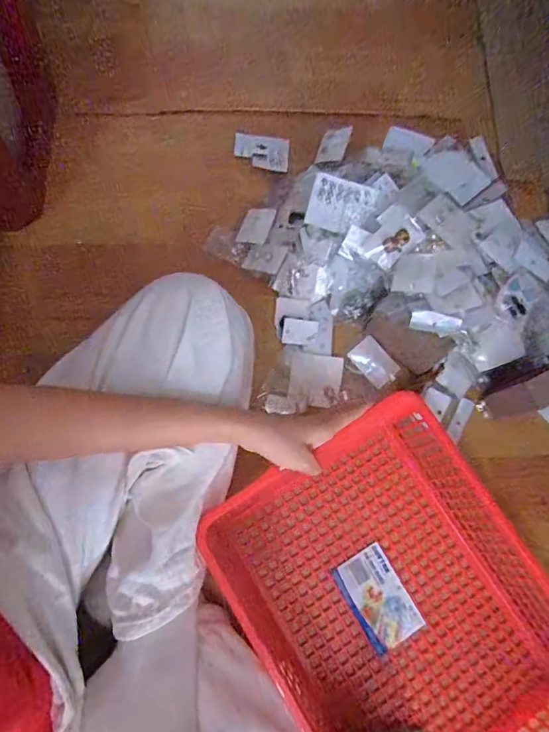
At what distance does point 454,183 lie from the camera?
66.6 centimetres

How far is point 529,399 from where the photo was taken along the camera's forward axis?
0.58 meters

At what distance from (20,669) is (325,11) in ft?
2.80

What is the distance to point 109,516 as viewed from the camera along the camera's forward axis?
1.466 feet

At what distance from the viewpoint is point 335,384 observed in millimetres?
588

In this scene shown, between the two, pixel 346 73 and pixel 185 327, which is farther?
pixel 346 73

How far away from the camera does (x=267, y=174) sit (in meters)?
0.67

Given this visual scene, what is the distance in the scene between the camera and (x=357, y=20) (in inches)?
24.59

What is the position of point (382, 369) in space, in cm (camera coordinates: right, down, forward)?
(15.2, 0.5, 61.0)

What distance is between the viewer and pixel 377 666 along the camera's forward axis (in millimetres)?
509

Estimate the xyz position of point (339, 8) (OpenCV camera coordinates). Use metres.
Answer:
(0.092, -0.503, 0.610)

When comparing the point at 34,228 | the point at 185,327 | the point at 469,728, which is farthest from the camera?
the point at 34,228

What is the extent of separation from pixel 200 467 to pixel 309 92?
0.62 meters

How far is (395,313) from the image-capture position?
1.776 ft

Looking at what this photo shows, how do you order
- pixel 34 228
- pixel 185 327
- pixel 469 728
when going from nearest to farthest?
pixel 185 327 < pixel 469 728 < pixel 34 228

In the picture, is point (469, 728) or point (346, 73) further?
point (346, 73)

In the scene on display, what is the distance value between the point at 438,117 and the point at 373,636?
773mm

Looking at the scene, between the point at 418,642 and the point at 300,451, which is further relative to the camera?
the point at 418,642

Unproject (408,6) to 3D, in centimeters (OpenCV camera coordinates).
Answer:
(19.0, -50.7, 61.1)

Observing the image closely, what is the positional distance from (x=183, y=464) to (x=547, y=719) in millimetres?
494

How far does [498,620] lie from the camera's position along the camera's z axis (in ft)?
1.73

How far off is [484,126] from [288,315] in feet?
1.54

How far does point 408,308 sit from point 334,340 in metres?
0.12
